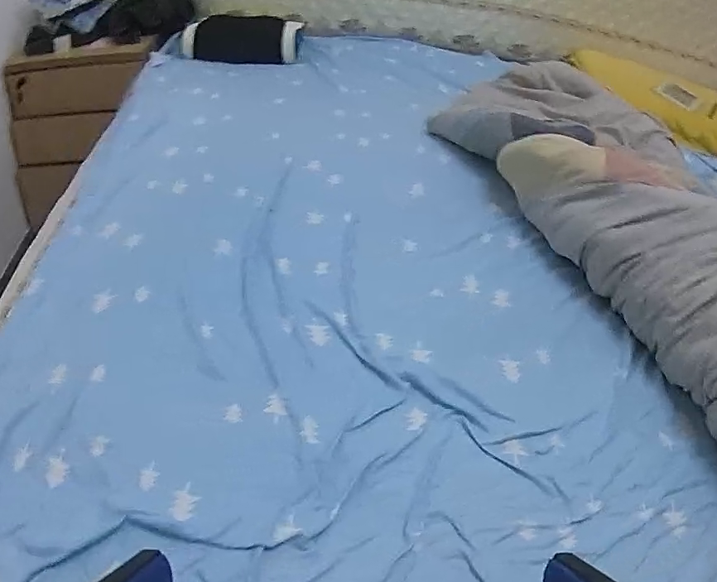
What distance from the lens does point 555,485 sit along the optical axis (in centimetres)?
61.6

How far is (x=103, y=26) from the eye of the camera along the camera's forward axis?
141.4cm

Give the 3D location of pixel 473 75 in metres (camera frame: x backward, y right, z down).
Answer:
(-1.477, 0.287, -0.555)

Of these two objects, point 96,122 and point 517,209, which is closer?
point 517,209

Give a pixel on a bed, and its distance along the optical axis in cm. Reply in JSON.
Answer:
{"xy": [327, 312], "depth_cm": 77.7}

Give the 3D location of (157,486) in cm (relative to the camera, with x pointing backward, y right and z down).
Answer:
(-57.1, -20.4, 19.1)

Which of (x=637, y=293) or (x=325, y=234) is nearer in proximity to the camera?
(x=637, y=293)

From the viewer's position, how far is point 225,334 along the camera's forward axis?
28.81 inches

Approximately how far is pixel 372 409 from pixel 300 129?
67.1 cm

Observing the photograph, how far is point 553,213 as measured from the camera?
88.8cm

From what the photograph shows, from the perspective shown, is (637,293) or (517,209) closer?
(637,293)

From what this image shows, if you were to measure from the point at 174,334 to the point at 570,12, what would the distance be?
1.421 meters

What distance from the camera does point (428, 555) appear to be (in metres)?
0.546

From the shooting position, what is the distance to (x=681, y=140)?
137.5 cm

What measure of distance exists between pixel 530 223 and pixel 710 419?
44.7 cm

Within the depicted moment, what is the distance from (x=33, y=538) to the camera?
19.72 inches

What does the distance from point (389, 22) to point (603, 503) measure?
1406 mm

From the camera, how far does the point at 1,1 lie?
4.067 ft
